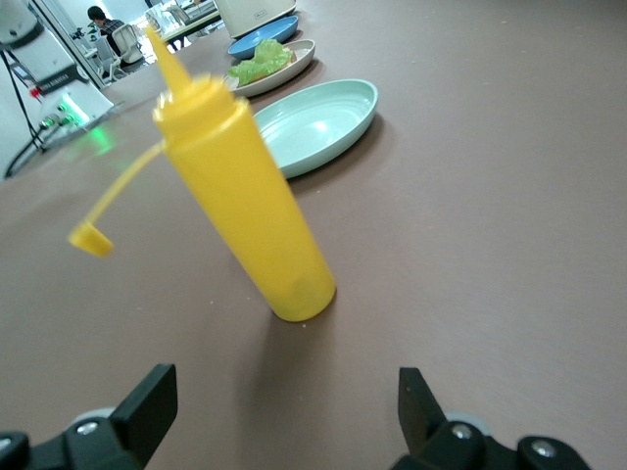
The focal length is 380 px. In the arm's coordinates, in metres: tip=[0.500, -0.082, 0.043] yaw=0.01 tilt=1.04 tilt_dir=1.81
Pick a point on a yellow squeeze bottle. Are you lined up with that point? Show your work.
Yellow squeeze bottle: at (220, 157)
Spot straight below the gripper: (331, 421)
Gap right in the picture ≈ -0.002 m
Gap up in the picture ≈ 0.067 m
Picture right, in the arm's axes = (cos(yaw), sin(yaw)) = (cos(0.01), sin(0.01)) = (1.000, 0.010)
Picture up, in the arm's axes = (-sin(yaw), cos(yaw)) = (-0.010, 1.000)
Move = gap right · picture right + gap up · picture up = -0.002 · (1.000, 0.010) + 0.067 · (-0.010, 1.000) = (-0.003, 0.067) m
Goal = tip + move = (0.500, -0.082) + (-0.003, 0.067) = (0.497, -0.015) m
Length of the move = √((-0.003)² + 0.067²) = 0.067 m
Lined up (within 0.02 m)? 0.067 ≥ 0.02, so no
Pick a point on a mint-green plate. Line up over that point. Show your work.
Mint-green plate: at (310, 126)
Spot straight below the gripper: (331, 421)
Gap right in the picture ≈ -0.006 m
Gap up in the picture ≈ 0.352 m
Picture right, in the arm's axes = (cos(yaw), sin(yaw)) = (cos(0.01), sin(0.01)) = (1.000, 0.010)
Picture up, in the arm's axes = (-sin(yaw), cos(yaw)) = (-0.010, 1.000)
Move = gap right · picture right + gap up · picture up = -0.006 · (1.000, 0.010) + 0.352 · (-0.010, 1.000) = (-0.010, 0.352) m
Goal = tip + move = (0.500, -0.082) + (-0.010, 0.352) = (0.490, 0.270) m
Length of the move = √((-0.010)² + 0.352²) = 0.352 m
Already lined up (within 0.02 m)? 0.352 ≥ 0.02, so no
